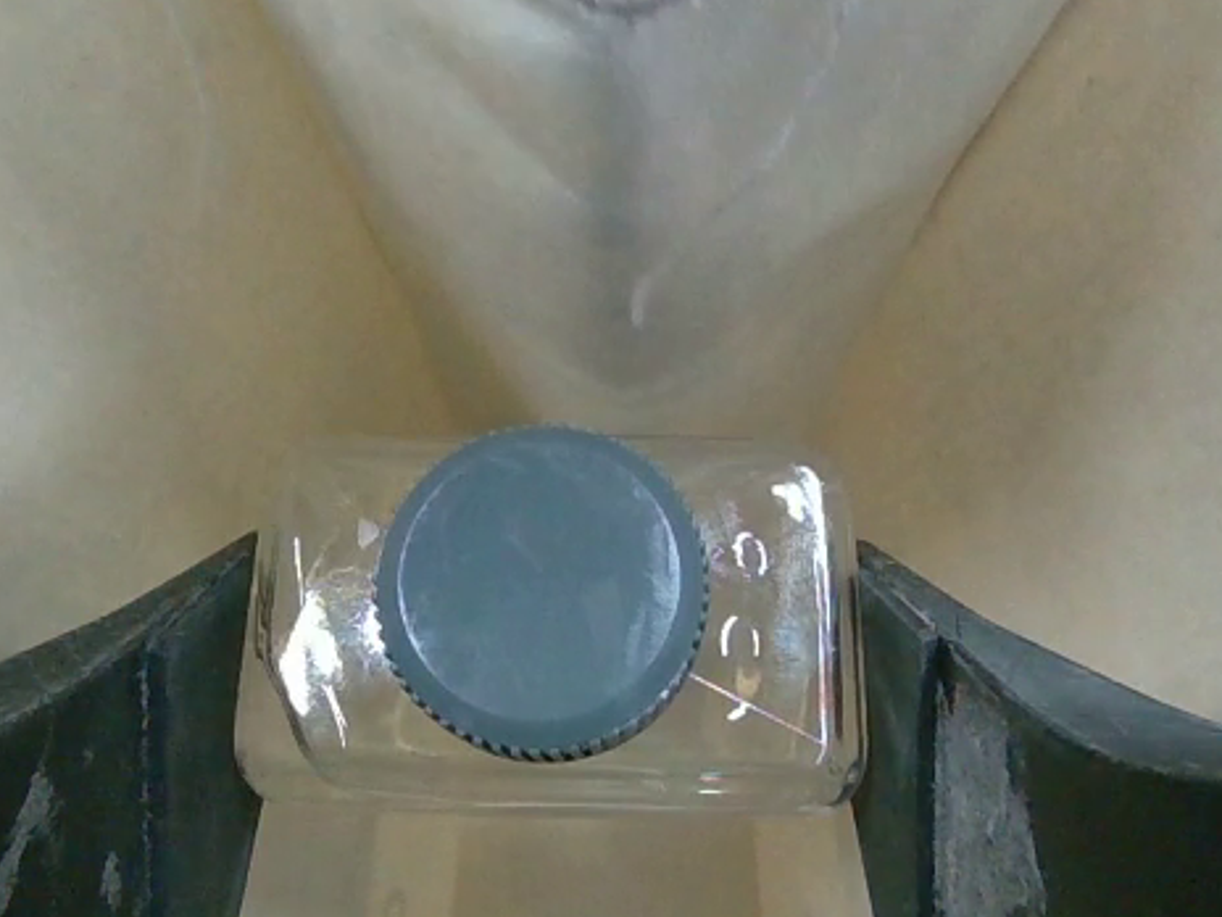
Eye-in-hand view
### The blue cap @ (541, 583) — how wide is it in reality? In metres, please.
0.035 metres or so.

